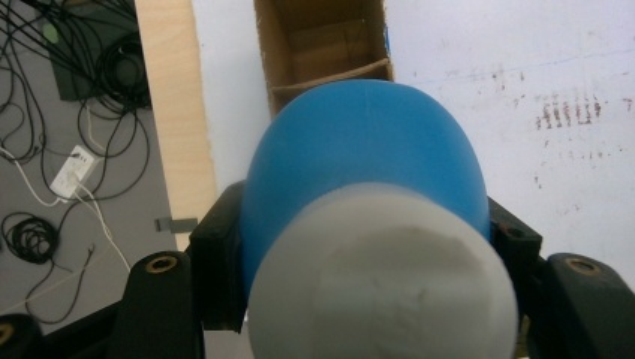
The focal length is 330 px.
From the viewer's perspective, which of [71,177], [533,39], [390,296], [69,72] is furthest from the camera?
[71,177]

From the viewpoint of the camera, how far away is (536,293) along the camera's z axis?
75 mm

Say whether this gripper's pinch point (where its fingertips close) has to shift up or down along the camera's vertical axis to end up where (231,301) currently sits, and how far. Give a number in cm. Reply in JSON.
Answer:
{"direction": "down", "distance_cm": 2.3}

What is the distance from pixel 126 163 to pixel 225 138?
95.7 cm

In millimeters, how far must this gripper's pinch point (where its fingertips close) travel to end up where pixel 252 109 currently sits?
350

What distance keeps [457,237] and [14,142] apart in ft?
5.594

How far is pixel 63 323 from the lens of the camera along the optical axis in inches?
52.38

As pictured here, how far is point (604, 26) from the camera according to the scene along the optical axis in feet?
1.224

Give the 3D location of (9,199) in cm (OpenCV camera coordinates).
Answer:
(-122.4, 7.8, 128.3)

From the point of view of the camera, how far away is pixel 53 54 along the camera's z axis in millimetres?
1130

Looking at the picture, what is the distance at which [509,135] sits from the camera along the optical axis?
1.302ft

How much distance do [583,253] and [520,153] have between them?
0.491 ft

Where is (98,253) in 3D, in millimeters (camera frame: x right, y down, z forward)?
(-862, 289, 1266)

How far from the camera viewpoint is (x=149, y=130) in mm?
1174

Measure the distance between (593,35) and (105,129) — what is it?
137.4 cm

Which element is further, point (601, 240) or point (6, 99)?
point (6, 99)

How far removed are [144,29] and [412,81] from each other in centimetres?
38.0

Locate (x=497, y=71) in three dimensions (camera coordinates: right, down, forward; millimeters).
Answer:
(218, -132, 390)

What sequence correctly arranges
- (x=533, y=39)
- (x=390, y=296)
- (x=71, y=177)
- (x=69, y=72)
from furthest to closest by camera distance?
(x=71, y=177)
(x=69, y=72)
(x=533, y=39)
(x=390, y=296)

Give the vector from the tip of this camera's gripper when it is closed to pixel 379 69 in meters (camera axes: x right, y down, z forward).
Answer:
(0.038, -0.093, 0.138)

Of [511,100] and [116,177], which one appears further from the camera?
[116,177]

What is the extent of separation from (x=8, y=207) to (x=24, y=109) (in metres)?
0.397

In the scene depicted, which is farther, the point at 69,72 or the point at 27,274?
the point at 27,274

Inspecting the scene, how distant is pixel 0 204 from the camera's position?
1.289 metres

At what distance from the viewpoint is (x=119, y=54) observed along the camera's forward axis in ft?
3.599

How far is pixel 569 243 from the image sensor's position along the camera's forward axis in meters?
0.403

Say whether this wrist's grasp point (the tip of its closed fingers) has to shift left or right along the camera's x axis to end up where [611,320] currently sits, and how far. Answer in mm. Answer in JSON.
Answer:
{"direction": "right", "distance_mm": 44}
